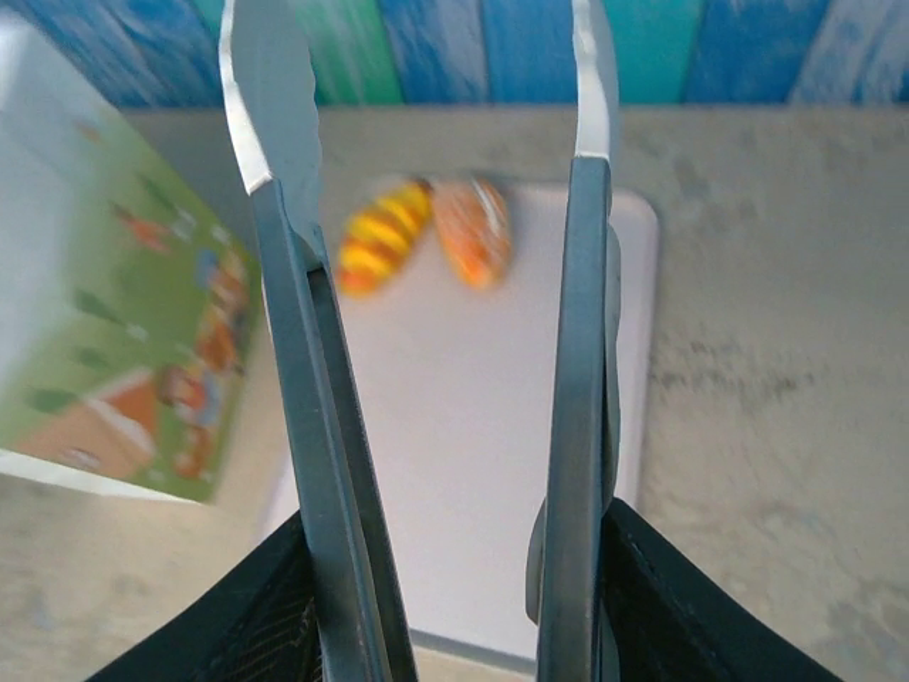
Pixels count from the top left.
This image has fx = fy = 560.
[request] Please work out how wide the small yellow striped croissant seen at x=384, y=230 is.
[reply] Approx. 5.9 cm
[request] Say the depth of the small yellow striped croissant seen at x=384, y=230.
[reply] Approx. 47.6 cm
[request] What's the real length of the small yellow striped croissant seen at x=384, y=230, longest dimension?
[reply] Approx. 11.9 cm
